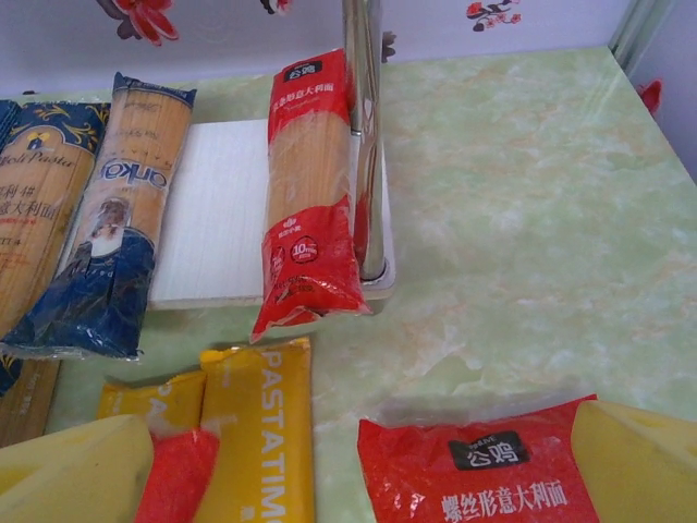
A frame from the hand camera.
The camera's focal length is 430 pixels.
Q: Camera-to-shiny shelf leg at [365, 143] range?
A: The depth is 211 millimetres.
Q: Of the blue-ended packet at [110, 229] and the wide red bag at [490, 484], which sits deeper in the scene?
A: The blue-ended packet.
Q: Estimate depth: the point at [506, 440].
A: That's 277 millimetres.
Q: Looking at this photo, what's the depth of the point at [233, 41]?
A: 532 millimetres, roughly.
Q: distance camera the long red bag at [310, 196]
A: Maybe 306 millimetres.
